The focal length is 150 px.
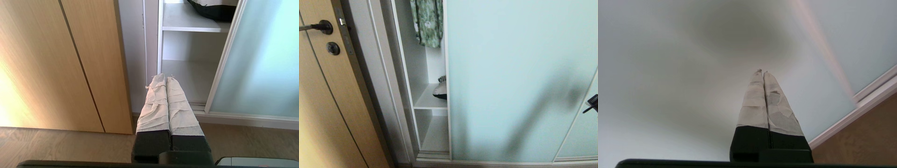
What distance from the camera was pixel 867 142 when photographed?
579 millimetres

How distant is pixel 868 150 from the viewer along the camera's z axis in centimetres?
57.7
